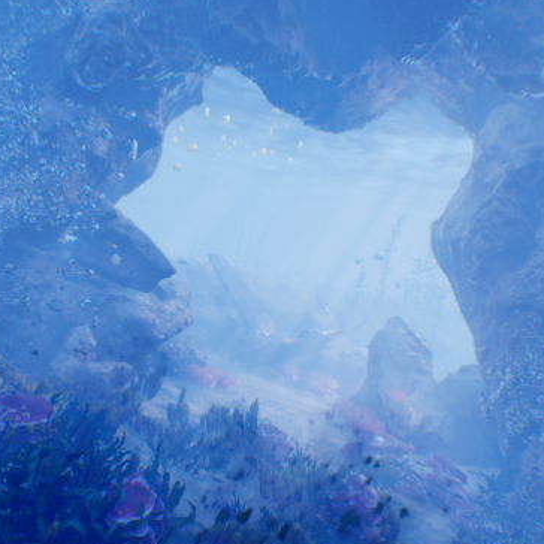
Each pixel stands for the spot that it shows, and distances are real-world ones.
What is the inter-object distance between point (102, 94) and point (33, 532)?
36.1 feet

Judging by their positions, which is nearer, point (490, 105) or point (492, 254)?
point (492, 254)

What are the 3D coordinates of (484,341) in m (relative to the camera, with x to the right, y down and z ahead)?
(5.71, 1.88, 13.25)

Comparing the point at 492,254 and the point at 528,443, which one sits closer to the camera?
the point at 528,443

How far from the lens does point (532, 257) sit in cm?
1195

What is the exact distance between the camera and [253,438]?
1162 cm

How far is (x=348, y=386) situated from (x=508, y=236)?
11.1 metres

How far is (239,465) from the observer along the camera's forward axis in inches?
423

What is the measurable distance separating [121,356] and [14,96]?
7.65m

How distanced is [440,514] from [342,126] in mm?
12081

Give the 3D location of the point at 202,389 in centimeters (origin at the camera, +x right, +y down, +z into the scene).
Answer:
(-239, 395, 1591)

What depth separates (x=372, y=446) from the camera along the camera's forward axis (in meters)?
12.6

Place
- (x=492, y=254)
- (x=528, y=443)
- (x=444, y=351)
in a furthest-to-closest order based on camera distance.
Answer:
(x=444, y=351) → (x=492, y=254) → (x=528, y=443)

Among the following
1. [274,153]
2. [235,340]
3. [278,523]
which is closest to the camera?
[278,523]

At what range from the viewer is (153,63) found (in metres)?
12.0

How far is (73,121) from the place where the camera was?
12281mm

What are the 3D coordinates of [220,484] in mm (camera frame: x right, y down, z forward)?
(-1122, 4506, 10000)

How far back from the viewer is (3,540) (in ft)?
15.9

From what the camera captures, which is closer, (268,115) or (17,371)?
(17,371)

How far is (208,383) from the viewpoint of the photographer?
1631cm

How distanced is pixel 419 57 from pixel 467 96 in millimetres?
2390

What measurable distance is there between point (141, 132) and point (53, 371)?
7261 mm

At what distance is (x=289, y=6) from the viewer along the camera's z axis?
478 inches
